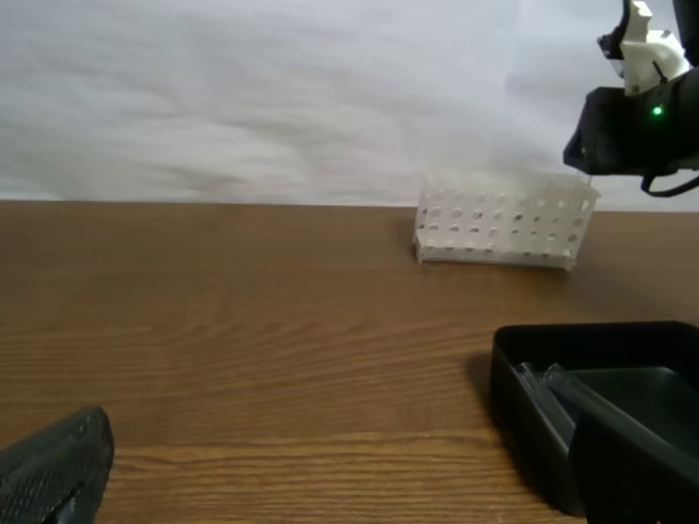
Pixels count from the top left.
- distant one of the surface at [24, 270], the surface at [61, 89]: surface at [61, 89]
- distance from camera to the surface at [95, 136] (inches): 22.2
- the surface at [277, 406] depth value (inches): 13.1
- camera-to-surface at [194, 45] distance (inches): 20.9
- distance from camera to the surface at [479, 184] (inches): 19.6
